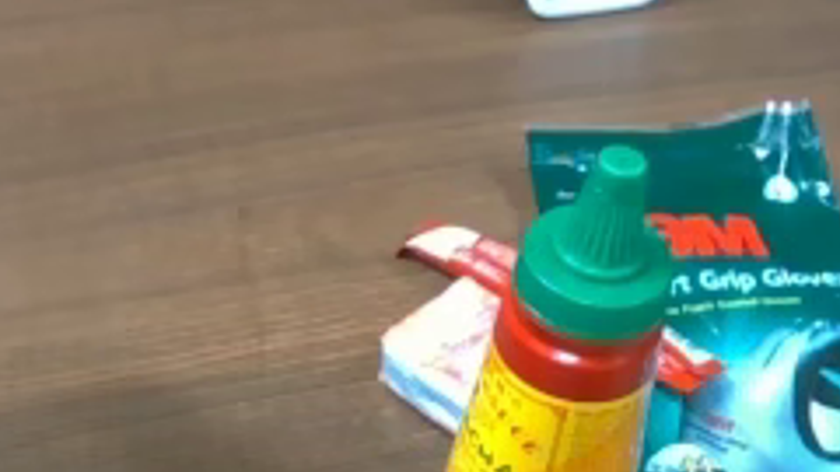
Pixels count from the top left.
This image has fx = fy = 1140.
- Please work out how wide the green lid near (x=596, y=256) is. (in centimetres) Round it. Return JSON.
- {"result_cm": 3}
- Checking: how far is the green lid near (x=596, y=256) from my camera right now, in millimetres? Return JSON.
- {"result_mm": 286}
